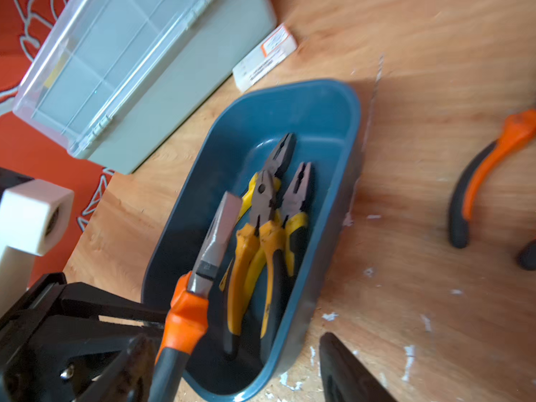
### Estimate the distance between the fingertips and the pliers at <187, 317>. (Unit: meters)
Roughly 0.045 m.

